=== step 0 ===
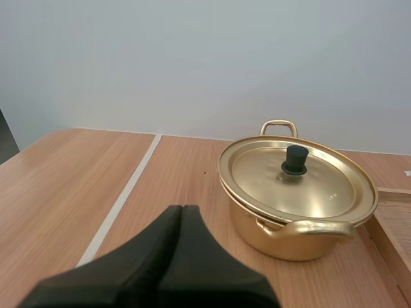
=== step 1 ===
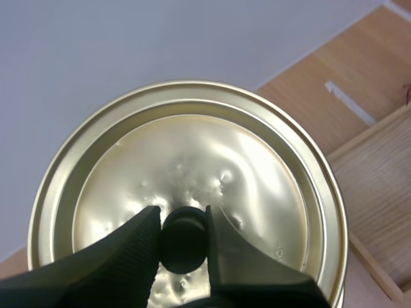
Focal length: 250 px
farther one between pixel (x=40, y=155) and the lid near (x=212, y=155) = pixel (x=40, y=155)
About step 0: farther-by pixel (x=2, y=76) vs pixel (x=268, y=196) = 9.2 inches
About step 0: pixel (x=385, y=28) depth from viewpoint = 14.7 inches
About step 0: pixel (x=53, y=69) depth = 18.0 inches
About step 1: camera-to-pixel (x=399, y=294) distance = 9.8 inches
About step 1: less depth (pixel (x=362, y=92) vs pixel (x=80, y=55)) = pixel (x=362, y=92)
